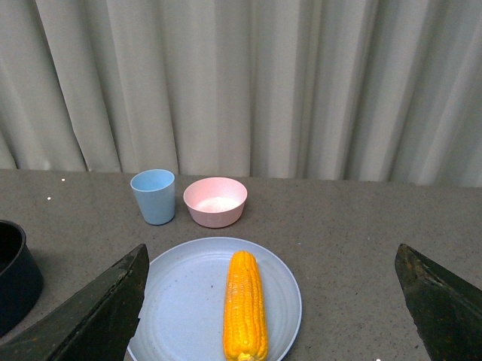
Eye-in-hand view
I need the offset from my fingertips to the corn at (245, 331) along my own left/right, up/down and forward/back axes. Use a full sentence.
For the tool tip to get to the corn at (245, 331), move it 0.004 m left, 0.228 m down and 0.123 m forward.
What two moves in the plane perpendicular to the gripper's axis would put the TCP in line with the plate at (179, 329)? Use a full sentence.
To center the plate at (179, 329) on the tool axis, the gripper moves 0.085 m left and 0.273 m down.
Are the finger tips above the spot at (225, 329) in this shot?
Yes.
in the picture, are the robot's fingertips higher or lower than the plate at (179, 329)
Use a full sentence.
The robot's fingertips are higher in the picture.
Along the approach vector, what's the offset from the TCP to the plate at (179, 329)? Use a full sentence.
In the pointing direction, the distance still to close between the jaws and the plate at (179, 329) is 0.155 m.
